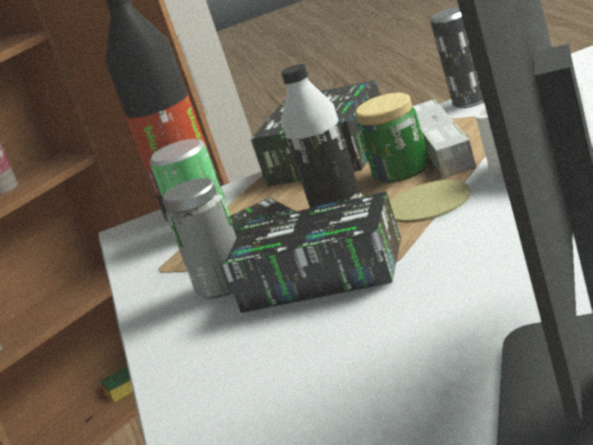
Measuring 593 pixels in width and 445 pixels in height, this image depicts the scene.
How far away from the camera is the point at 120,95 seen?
61.49 inches

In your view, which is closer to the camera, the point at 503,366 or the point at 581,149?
the point at 581,149

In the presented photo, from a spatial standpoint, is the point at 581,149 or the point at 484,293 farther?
the point at 484,293

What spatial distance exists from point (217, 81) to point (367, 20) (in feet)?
6.234

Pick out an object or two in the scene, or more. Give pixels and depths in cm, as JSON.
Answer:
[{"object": "box", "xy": [314, 252], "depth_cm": 124.7}, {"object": "can", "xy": [456, 58], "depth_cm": 164.7}]

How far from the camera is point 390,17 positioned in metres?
5.163

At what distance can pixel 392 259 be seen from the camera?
50.04 inches

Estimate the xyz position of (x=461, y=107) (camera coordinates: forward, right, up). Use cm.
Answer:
(167.8, 23.2, 16.2)

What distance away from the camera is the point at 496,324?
43.68 inches

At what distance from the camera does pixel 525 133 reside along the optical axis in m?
0.705

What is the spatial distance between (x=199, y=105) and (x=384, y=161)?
85.8 cm

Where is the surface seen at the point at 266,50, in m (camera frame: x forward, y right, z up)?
(5.303, -0.134, 0.762)

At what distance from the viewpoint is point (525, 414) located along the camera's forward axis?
0.946 metres

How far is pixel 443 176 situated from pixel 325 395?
46.0 cm

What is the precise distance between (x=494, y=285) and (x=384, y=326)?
117 millimetres

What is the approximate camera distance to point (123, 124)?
241.7 centimetres

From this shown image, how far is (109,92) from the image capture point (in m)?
2.393

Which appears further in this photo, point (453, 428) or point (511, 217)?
point (511, 217)
